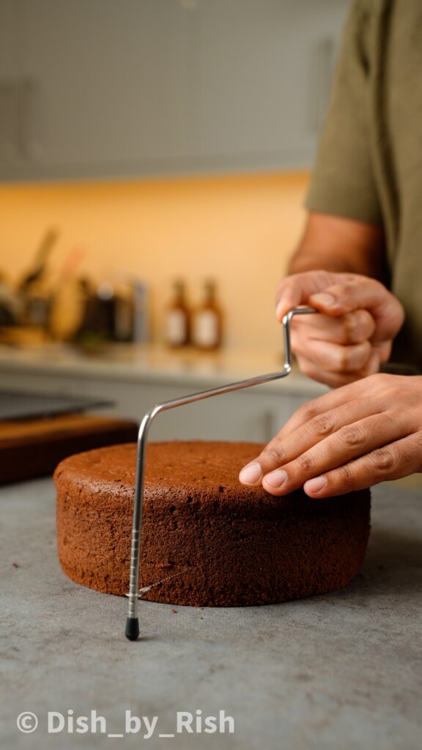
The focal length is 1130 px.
**Do you think the chocolate cake or the amber glass bottle @ 208,321 is closer to the camera? Answer in a sentence.**
Of the chocolate cake and the amber glass bottle @ 208,321, the one in front from the camera's view is the chocolate cake.

**Before the grasp: does the amber glass bottle @ 208,321 fit within a 0.1 m grip aperture? Return a boolean.**
true

**how long is the thing, the amber glass bottle @ 208,321
In meters, please. Answer in a sentence.**
The actual length of the amber glass bottle @ 208,321 is close to 0.14 m.

**How distant is the amber glass bottle @ 208,321 from the chocolate cake @ 204,527 in meters? Answer in a sentence.**
The estimated distance from the amber glass bottle @ 208,321 to the chocolate cake @ 204,527 is 1.54 m.

